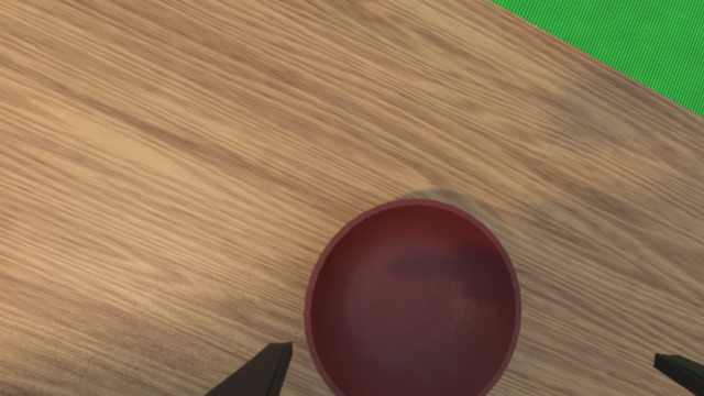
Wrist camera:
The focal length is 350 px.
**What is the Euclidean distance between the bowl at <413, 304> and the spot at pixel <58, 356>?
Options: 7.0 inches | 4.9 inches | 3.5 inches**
7.0 inches

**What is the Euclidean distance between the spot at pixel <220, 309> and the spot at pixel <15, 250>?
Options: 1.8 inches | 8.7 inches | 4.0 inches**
4.0 inches

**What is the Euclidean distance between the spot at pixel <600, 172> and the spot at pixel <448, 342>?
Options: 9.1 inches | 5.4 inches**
5.4 inches

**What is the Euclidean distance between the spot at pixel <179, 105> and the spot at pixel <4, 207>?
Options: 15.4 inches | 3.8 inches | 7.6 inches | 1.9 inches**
3.8 inches

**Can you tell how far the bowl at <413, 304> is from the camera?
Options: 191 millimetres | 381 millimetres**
191 millimetres

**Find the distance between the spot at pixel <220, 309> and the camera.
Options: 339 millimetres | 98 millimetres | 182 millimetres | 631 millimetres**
182 millimetres

